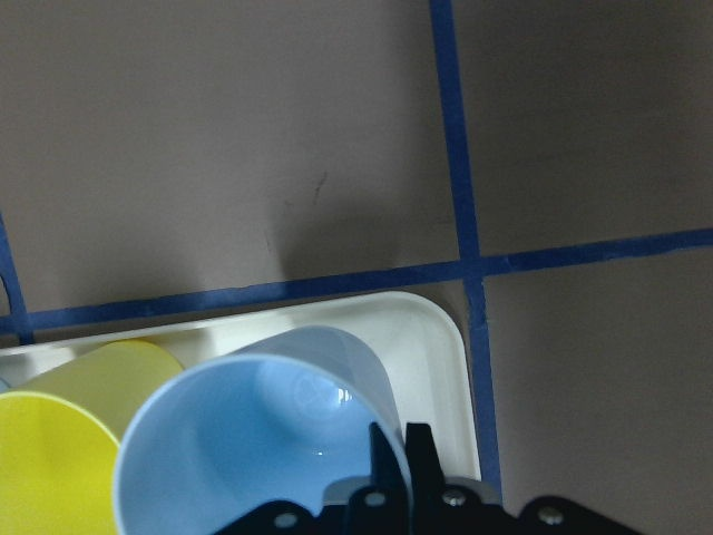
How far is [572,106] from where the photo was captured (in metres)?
0.242

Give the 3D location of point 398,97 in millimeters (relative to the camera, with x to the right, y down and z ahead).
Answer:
(18, -81, 244)

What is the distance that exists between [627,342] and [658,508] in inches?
3.99

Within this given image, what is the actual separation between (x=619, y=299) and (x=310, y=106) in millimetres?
181

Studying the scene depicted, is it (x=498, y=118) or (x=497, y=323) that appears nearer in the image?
(x=498, y=118)

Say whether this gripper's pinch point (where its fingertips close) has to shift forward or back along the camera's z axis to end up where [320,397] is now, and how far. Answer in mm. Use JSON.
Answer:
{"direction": "forward", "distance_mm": 68}

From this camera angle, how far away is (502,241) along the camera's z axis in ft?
0.841

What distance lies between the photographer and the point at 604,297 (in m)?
0.261

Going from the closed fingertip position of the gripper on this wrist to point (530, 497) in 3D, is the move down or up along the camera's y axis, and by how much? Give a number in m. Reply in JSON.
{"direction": "down", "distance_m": 0.069}

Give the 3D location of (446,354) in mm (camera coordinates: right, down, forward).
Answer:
(44, 44, 265)

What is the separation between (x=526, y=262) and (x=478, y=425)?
0.301 ft

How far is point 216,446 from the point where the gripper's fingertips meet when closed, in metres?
0.070

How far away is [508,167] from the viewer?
0.816ft

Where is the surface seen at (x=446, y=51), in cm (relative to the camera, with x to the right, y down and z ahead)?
(4.0, -10.1, 23.9)

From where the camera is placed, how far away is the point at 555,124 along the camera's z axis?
0.244 m

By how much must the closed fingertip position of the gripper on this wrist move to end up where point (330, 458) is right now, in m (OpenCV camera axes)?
(-0.025, 0.022, 0.057)

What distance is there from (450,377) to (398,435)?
5.26 inches

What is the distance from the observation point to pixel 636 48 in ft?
0.772

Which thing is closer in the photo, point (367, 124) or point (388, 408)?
point (388, 408)

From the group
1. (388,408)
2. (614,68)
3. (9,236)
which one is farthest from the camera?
(9,236)

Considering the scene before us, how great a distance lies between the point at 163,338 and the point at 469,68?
0.203 metres

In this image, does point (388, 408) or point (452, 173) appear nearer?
point (388, 408)

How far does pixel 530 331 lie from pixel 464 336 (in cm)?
3.4

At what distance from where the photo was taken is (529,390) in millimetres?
273

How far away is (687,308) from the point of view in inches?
10.25

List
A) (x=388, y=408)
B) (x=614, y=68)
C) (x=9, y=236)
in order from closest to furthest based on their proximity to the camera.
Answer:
1. (x=388, y=408)
2. (x=614, y=68)
3. (x=9, y=236)

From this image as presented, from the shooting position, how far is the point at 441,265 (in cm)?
26.0
